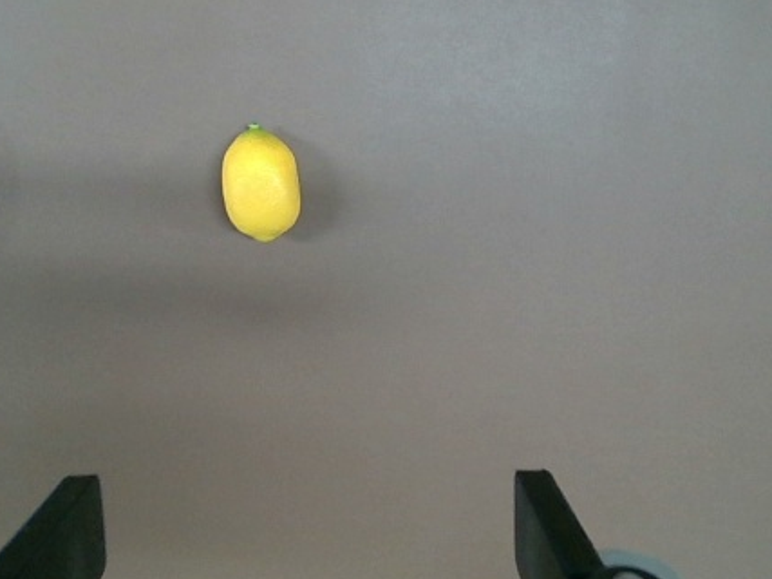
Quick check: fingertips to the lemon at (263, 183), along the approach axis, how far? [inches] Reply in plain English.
The axial distance from the jaws to the lemon at (263, 183) is 15.1 inches.
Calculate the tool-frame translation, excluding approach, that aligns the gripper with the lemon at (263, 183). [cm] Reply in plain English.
The in-plane displacement from the gripper axis to the lemon at (263, 183) amounts to 5.8 centimeters left and 4.9 centimeters up.
